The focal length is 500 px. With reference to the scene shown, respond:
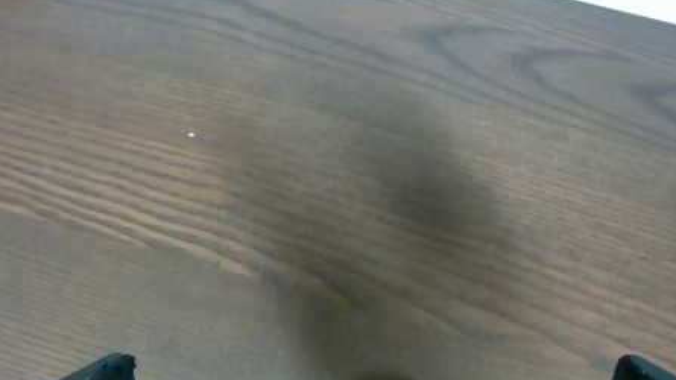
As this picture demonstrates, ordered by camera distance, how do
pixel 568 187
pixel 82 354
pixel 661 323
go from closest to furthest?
1. pixel 82 354
2. pixel 661 323
3. pixel 568 187

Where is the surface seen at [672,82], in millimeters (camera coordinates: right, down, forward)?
(299, -96, 423)

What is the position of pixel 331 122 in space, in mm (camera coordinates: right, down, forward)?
(-4, -52, 388)

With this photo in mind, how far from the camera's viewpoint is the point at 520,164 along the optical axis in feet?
1.231

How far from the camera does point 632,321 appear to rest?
0.318 metres

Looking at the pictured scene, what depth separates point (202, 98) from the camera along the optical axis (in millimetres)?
394

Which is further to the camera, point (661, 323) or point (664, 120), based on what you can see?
point (664, 120)

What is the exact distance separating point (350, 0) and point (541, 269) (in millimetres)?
288

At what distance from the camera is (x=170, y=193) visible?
35.3 cm

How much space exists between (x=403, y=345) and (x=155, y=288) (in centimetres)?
16.2

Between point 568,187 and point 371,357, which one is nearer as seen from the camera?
point 371,357

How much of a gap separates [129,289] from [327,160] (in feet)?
0.523

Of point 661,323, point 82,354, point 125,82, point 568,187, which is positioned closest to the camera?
point 82,354

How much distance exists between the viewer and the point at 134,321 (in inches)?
12.15

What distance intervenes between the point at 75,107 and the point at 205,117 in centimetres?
9.7

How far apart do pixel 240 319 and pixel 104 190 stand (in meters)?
0.135

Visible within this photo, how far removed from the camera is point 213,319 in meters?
0.311

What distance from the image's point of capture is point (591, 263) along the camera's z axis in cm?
33.7

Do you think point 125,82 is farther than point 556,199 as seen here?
Yes

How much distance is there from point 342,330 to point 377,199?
3.83 inches

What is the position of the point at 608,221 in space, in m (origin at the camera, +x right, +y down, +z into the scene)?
(0.202, 0.023, 0.354)

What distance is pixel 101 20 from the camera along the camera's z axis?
1.410 ft

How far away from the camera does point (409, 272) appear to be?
330 millimetres
